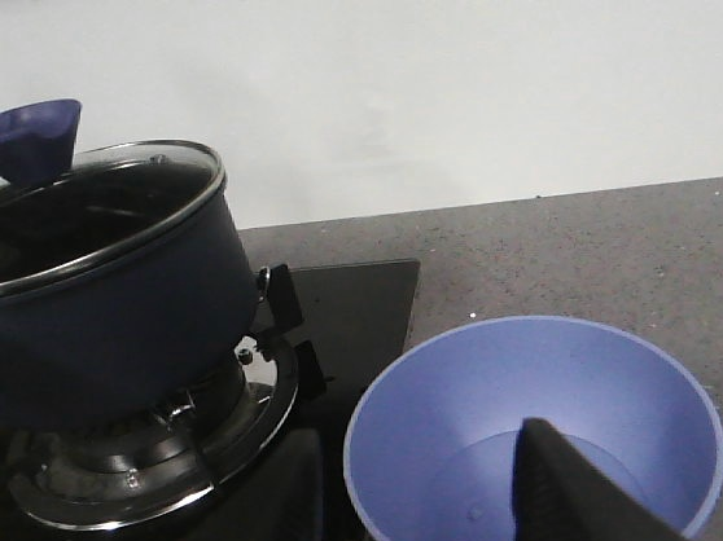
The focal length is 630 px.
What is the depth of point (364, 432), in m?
0.280
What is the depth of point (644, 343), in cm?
28.8
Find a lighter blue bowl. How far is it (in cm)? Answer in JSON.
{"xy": [430, 439], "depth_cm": 32.5}
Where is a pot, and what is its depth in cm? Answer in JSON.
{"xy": [127, 281], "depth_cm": 28.9}
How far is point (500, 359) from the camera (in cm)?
33.3
